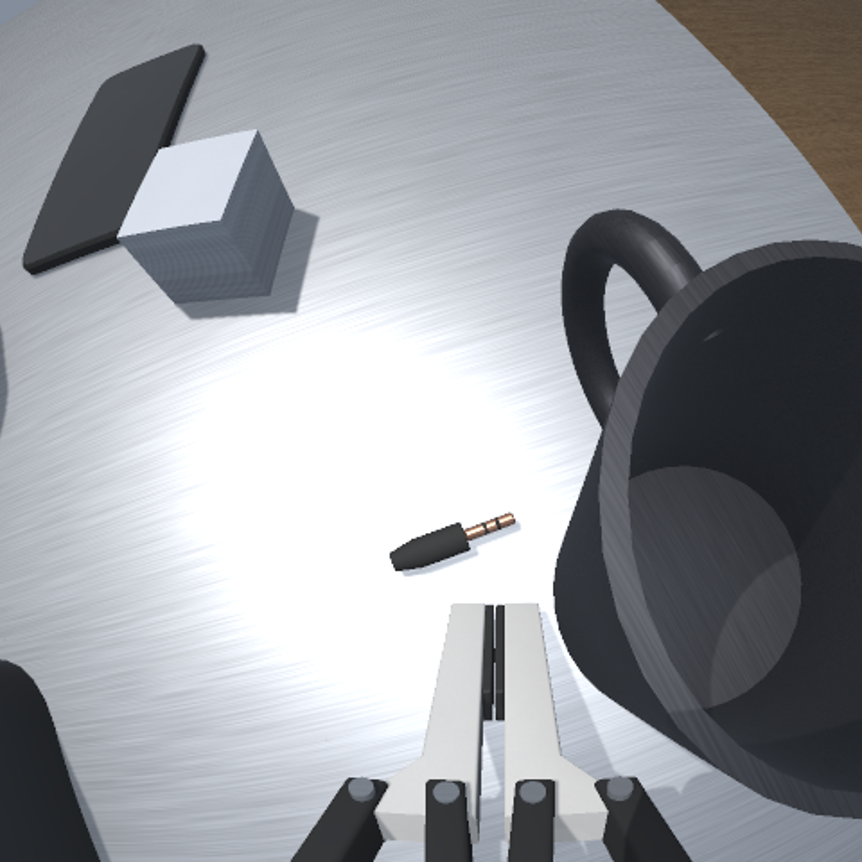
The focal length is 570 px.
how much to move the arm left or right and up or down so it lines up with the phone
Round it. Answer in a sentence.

The in-plane displacement between the gripper axis and the phone amounts to 0.19m left and 0.15m up.

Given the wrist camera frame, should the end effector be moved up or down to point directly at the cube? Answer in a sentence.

Per the wrist feed, pointing the jaws at the cube needs a move up.

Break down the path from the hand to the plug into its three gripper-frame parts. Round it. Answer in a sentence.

Relative to the gripper's fingertips, the plug is positioned 0.01m left, 0.02m up and 0.01m forward.

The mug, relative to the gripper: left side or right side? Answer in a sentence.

The lateral correction needed for the mug is to the right.

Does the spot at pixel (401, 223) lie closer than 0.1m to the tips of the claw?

nope

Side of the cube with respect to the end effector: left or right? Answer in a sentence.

Compared with the jaws, the cube is off to the left.

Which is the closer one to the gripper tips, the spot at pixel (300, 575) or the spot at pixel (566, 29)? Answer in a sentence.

Between the spot at pixel (300, 575) and the spot at pixel (566, 29), the end effector is closest to the spot at pixel (300, 575).

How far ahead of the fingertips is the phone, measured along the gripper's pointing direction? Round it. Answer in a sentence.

The approach-axis offset between the TCP and the phone is 0.13m.

